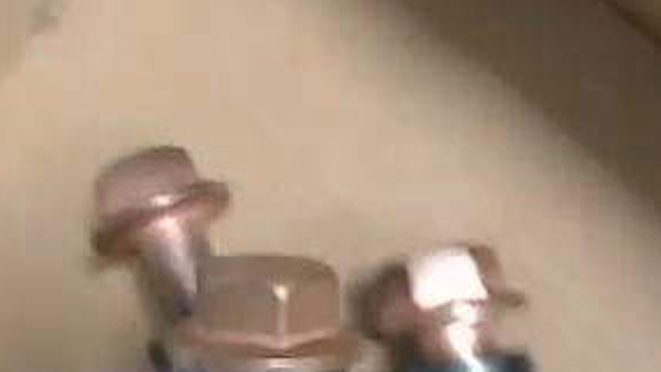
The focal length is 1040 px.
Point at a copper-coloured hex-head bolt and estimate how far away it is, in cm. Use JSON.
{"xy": [440, 301], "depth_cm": 12.9}
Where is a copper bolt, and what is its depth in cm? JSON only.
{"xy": [271, 317], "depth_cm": 11.0}
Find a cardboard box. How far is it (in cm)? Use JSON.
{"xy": [426, 8], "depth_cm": 14.7}
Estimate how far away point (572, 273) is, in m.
0.138
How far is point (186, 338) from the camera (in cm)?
11.4
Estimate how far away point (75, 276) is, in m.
0.171
